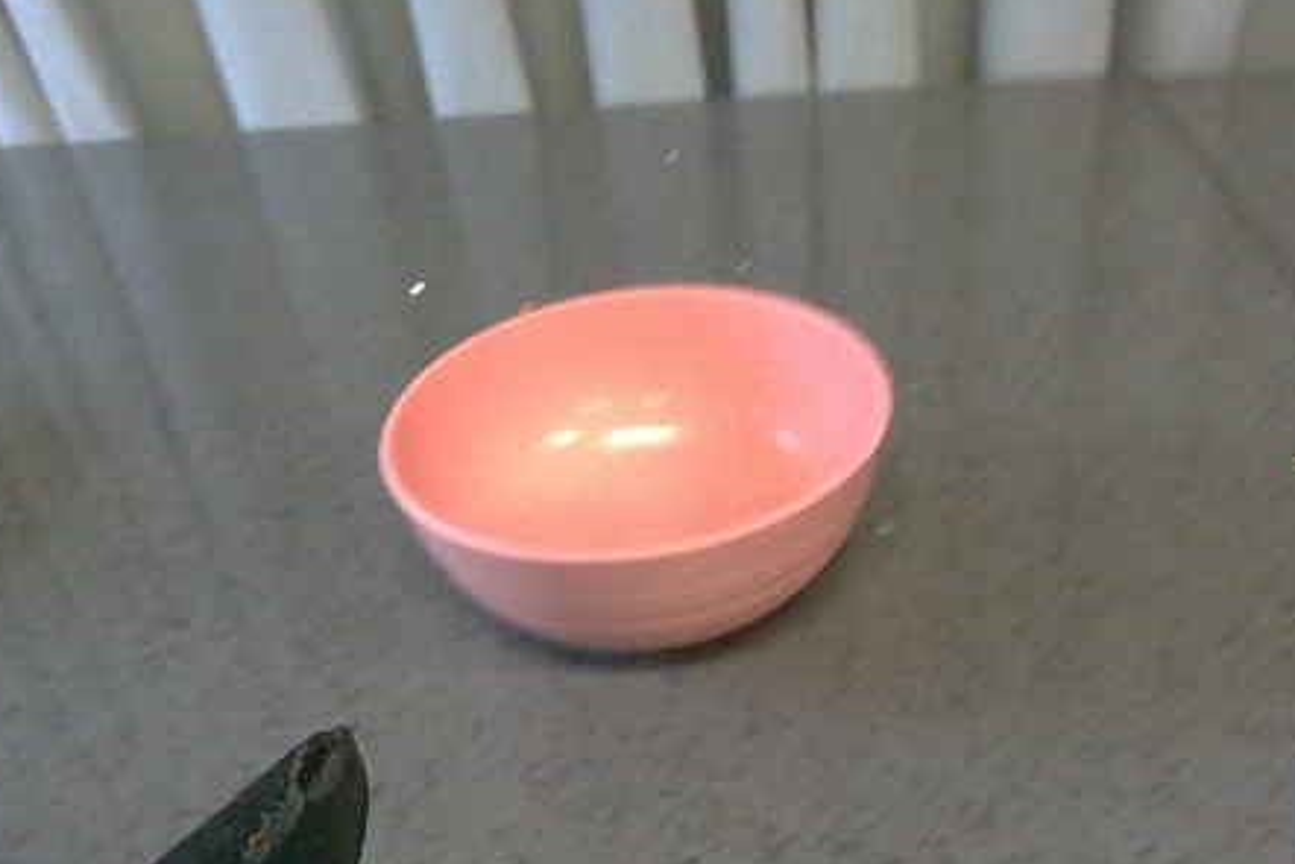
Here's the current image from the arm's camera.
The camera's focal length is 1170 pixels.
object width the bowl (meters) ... 0.125
